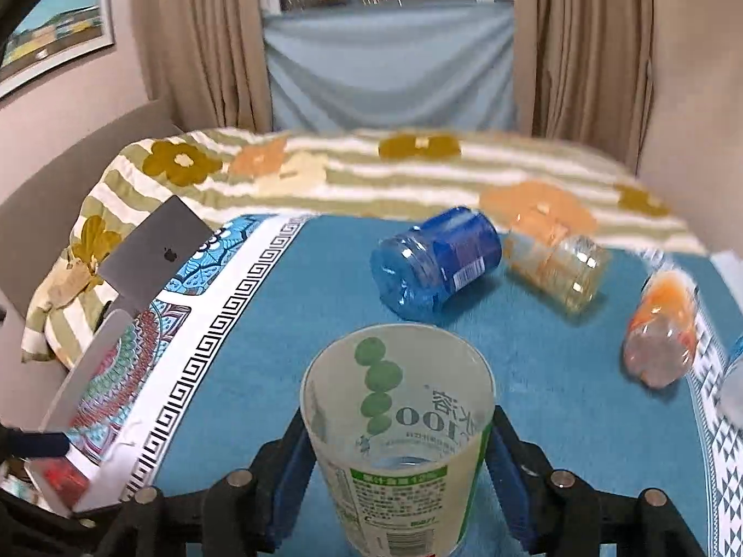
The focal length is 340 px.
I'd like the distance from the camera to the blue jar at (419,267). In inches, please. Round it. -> approx. 9 in
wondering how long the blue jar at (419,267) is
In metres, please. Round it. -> approx. 0.10 m
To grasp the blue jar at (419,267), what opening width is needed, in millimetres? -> approx. 55 mm
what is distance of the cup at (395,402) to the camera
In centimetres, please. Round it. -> approx. 14 cm
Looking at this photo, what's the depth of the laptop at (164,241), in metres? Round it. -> approx. 0.57 m
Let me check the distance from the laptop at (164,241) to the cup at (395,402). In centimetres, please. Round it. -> approx. 69 cm
